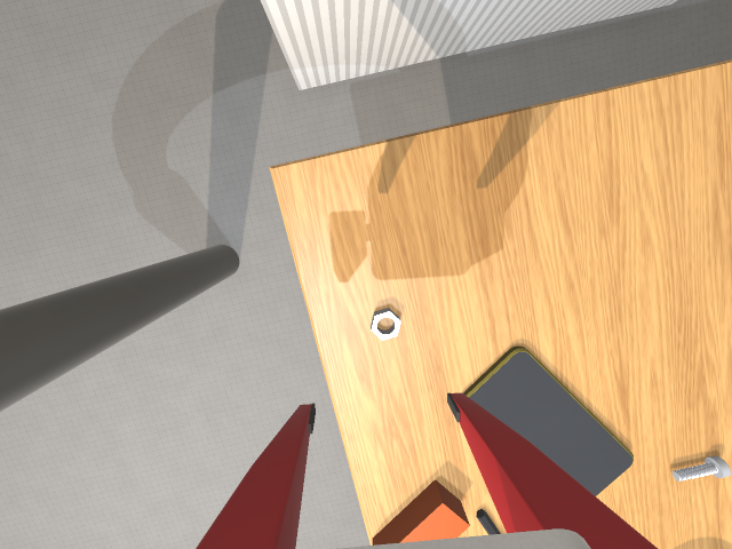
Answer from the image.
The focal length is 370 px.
If I drew a straight line from the phone @ [550, 419] to the surface at [154, 461], how long would it be, in millimetres? Just the number. Answer: 1211
Distance of the nut @ [389, 332] from the lens, in millimetres? Just the number. Answer: 265
Tell me the distance from the viewpoint to the block @ [426, 518]. Give it in millimetres. Just the number. Answer: 275
distance from camera to the surface at [597, 241], in millimetres? Just the number. Answer: 267
What is the Euclidean distance between the bolt @ [708, 467] and the surface at [597, 241], in millimetres? Just the number. Answer: 209
